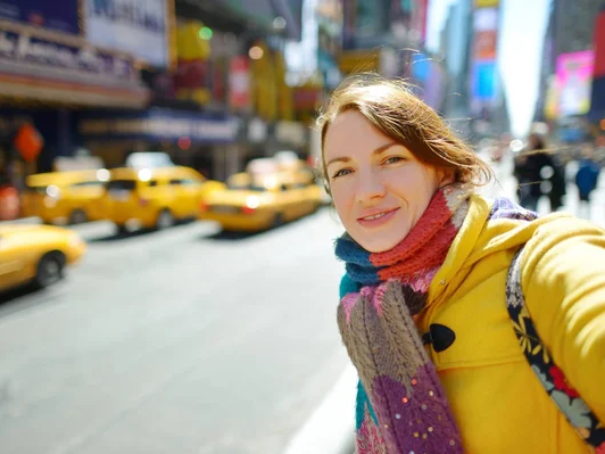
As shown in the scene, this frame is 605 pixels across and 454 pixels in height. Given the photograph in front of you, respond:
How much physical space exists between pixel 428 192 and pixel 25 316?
6.10m

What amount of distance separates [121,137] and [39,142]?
3893mm

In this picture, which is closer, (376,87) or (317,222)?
(376,87)

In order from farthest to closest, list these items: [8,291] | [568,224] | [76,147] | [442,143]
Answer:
[76,147]
[8,291]
[442,143]
[568,224]

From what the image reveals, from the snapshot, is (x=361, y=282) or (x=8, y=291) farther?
(x=8, y=291)

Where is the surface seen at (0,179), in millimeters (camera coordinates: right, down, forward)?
(-13750, -2177, 19369)

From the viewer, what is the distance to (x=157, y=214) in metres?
12.0

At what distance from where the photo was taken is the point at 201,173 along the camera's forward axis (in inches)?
1042

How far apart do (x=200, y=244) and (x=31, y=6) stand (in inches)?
438

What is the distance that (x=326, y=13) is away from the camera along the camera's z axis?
47.5 metres

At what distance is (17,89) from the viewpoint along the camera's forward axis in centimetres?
1406

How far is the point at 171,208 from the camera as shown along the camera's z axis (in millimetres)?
12494

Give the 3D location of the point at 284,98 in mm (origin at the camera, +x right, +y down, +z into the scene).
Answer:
(-1407, -10195, 34503)

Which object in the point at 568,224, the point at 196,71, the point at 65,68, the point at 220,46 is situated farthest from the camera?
the point at 220,46

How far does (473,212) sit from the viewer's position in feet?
3.71

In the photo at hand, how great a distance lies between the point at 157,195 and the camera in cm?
1212

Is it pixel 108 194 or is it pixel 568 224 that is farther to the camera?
pixel 108 194

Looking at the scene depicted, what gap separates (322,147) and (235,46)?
32.9 meters

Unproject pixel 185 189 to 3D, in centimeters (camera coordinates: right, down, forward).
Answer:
(-360, -116, 1331)

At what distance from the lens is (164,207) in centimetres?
1222

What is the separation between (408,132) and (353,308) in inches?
20.1

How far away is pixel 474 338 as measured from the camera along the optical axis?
0.97m

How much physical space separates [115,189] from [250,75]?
20.5m
